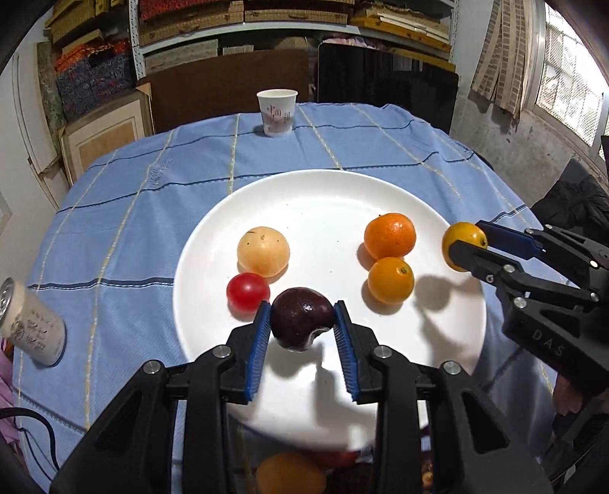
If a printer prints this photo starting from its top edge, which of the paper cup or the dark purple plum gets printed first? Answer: The paper cup.
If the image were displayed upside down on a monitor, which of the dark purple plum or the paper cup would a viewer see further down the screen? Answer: The paper cup.
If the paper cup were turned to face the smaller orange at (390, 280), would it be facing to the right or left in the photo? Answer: Right.
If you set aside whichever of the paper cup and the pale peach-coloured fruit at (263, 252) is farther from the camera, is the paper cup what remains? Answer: No.
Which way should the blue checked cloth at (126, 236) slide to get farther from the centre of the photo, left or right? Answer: Left.
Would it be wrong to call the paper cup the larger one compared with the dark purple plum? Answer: No.
